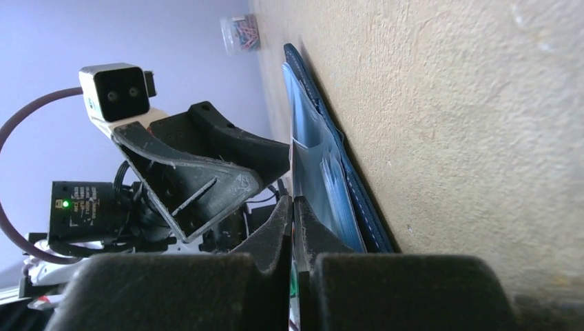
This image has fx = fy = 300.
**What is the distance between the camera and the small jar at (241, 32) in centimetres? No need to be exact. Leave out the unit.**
47

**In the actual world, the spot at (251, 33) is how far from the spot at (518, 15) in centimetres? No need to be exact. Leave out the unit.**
49

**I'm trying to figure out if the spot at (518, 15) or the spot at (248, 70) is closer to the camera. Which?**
spot at (518, 15)

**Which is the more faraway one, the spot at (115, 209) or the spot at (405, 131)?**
spot at (115, 209)

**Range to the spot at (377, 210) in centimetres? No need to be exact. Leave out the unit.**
10

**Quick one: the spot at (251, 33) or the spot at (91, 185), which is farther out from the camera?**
spot at (251, 33)

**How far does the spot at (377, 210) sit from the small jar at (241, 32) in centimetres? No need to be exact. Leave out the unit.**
45

